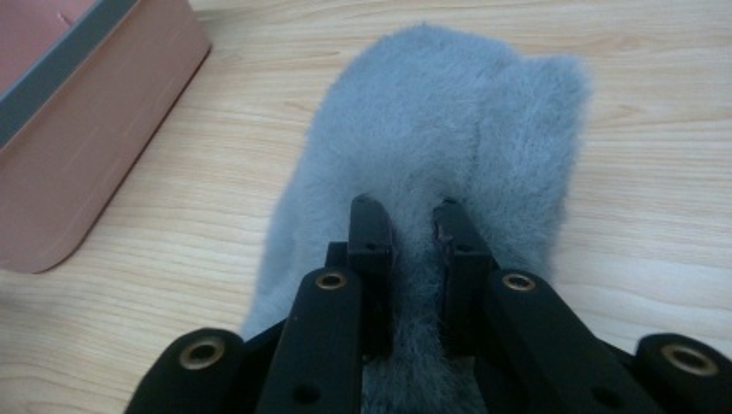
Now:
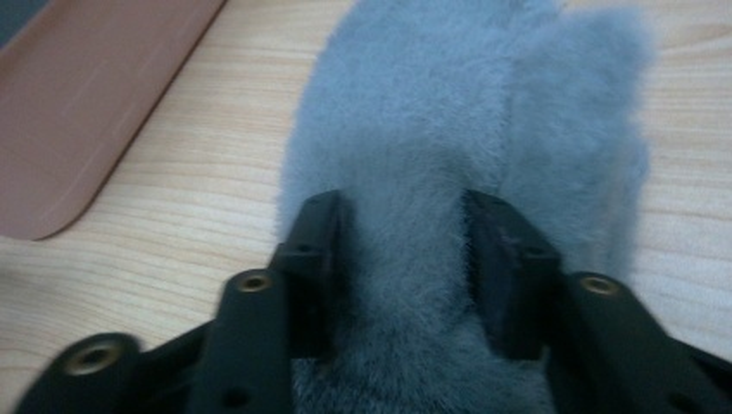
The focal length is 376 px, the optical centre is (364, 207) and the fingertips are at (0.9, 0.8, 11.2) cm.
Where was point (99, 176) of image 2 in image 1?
[89, 220]
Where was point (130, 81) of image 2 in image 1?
[117, 142]
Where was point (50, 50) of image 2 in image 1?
[55, 125]
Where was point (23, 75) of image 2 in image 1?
[33, 145]
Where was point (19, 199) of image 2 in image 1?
[25, 241]
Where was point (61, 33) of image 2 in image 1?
[64, 111]
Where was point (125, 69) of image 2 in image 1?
[113, 132]
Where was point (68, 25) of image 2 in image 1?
[69, 104]
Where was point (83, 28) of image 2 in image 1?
[81, 105]
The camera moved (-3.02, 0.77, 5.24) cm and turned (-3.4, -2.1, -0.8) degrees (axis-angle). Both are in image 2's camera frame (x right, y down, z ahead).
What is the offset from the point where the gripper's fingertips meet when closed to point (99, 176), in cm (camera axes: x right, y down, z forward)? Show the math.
Match in image 1: (89, 220)
Lens distortion: small
Without the rotation = (89, 220) rotated by (3.4, 2.1, 0.8) degrees = (110, 194)
Shift in y = 194 − 176 = 18 px
Pixels from centre = 194 − 207 = -13 px
Depth = (focal length × move down − pixels from centre × move ahead) / shift = (376 × 0.77 − (-13) × 5.24) / 18 = (289.52 − (-68.12)) / 18 = 357.64 / 18 = 19.9 cm
Right of the camera ≈ -14.2 cm
Down from the camera ≈ -1.7 cm
From the fingertips = (right, down, depth) − fingertips = (-14.2, -1.7, 19.9) − (0.9, 0.8, 11.2) = (-15.1, -2.5, 8.7) cm
Between the fingers? no
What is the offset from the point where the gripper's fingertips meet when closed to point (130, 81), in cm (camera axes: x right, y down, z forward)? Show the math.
Match in image 1: (117, 142)
Lens distortion: small
Without the rotation = (117, 142) rotated by (3.4, 2.1, 0.8) degrees = (134, 117)
Shift in y = 117 − 81 = 36 px
Pixels from centre = 117 − 207 = -90 px
Depth = (focal length × move down − pixels from centre × move ahead) / shift = (376 × 0.77 − (-90) × 5.24) / 36 = (289.52 − (-471.6)) / 36 = 761.12 / 36 = 21.1 cm
Right of the camera = (x − centre x) × depth / focal length = (130 − 364) × 21.1 / 376 = -13.1 cm
Down from the camera = (y − centre y) × depth / focal length = (81 − 207) × 21.1 / 376 = -7.1 cm
From the fingertips = (right, down, depth) − fingertips = (-13.1, -7.1, 21.1) − (0.9, 0.8, 11.2) = (-14.0, -7.9, 9.9) cm
Between the fingers? no
